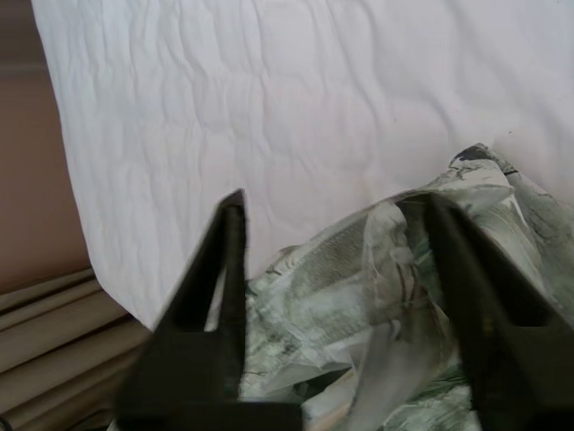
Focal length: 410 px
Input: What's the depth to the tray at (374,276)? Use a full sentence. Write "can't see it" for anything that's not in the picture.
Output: can't see it
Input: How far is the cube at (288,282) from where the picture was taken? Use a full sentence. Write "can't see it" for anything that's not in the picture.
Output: can't see it
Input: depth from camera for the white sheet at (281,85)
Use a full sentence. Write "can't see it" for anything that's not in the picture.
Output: The white sheet at (281,85) sits 365 mm from the camera.
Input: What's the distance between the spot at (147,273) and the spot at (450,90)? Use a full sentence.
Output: The distance separating the spot at (147,273) and the spot at (450,90) is roughly 525 mm.
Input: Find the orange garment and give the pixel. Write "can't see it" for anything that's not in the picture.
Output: can't see it
